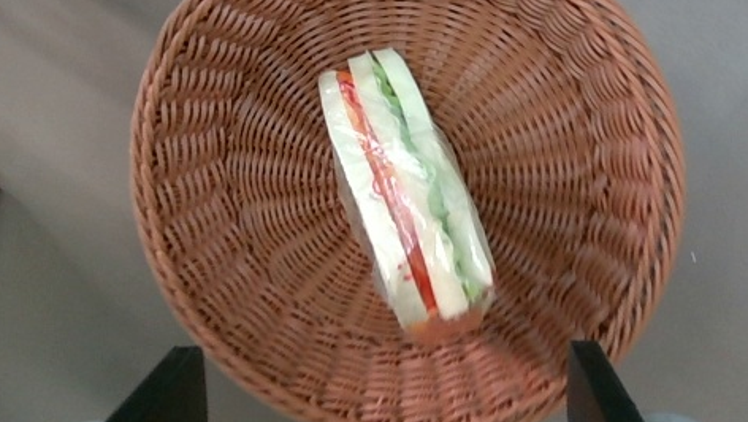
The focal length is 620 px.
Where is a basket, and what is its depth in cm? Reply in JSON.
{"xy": [233, 213], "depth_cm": 38.1}
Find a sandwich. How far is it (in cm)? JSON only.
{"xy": [400, 197], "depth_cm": 27.9}
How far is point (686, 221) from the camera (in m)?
0.36
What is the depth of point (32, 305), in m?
0.42
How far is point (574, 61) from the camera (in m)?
0.34
